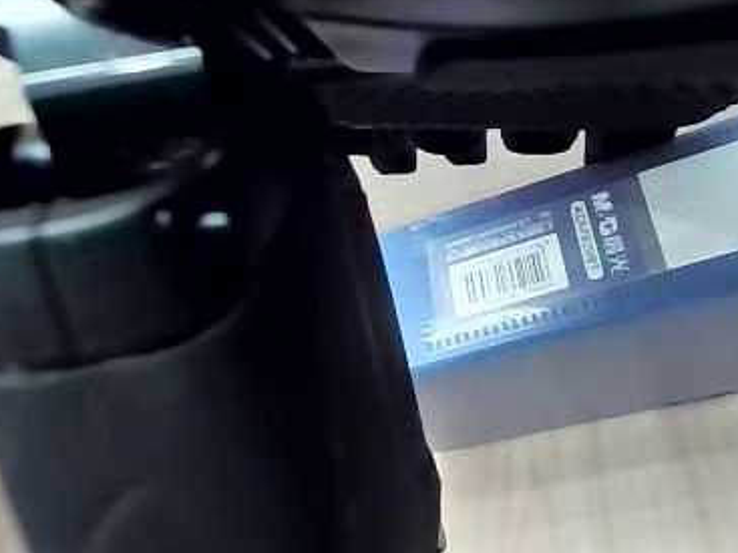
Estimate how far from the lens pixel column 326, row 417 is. Approx. 2.5 inches
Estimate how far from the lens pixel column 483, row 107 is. Approx. 2.6 inches
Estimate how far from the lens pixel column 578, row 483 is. Approx. 10.1 inches
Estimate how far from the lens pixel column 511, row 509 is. Approx. 10.5 inches
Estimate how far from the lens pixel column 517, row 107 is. Approx. 2.6 inches
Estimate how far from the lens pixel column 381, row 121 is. Approx. 2.8 inches
